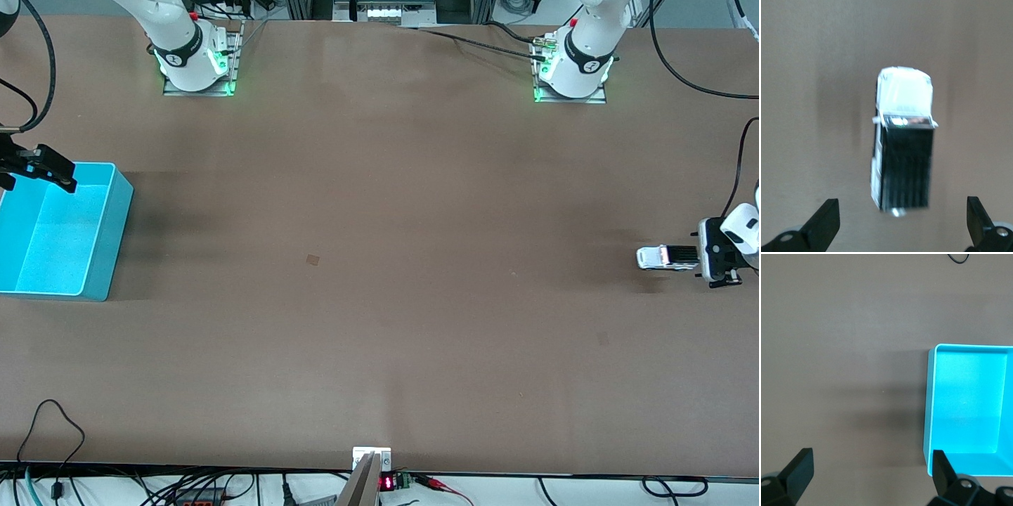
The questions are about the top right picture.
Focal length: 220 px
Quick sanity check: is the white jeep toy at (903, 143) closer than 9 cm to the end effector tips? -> yes
